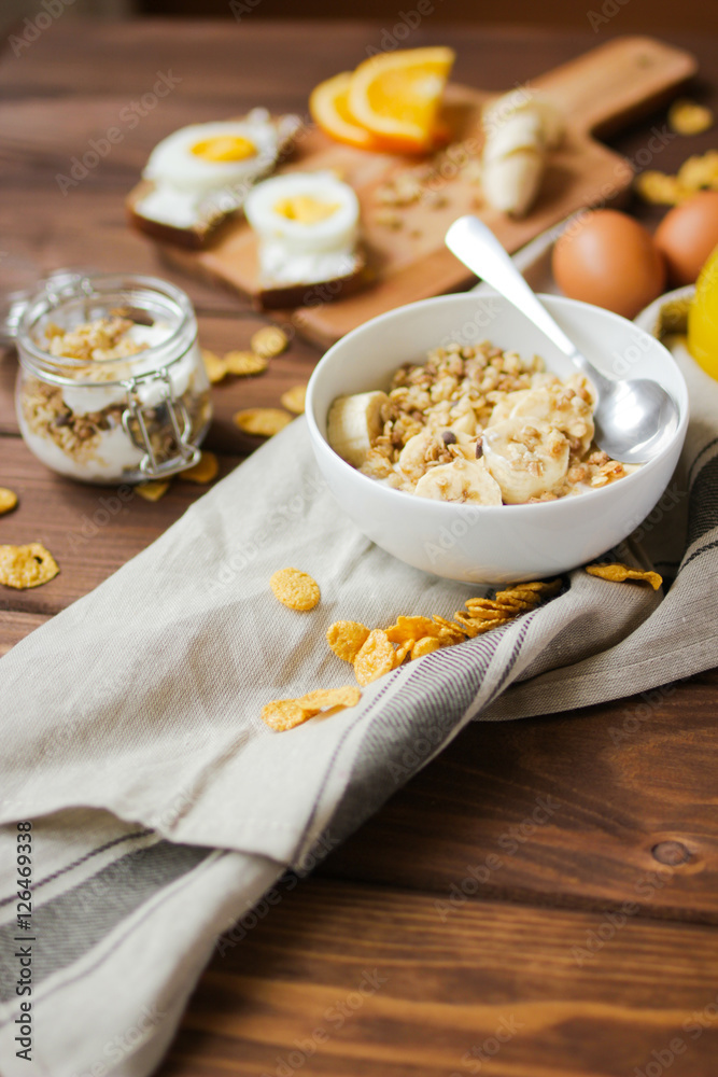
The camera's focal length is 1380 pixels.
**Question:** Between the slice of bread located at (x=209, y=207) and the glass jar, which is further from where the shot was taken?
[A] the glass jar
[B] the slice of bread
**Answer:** [B] the slice of bread

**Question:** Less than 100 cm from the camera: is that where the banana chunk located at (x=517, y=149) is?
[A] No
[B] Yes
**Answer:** [B] Yes

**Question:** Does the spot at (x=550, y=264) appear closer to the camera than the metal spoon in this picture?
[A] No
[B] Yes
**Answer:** [A] No

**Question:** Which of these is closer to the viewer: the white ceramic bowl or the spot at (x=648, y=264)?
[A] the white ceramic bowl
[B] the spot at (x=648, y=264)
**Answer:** [A] the white ceramic bowl

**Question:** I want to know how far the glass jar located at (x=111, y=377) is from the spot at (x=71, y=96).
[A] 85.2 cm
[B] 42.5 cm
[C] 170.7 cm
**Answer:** [B] 42.5 cm

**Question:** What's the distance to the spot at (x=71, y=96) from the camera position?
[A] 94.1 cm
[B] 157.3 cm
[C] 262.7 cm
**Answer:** [A] 94.1 cm

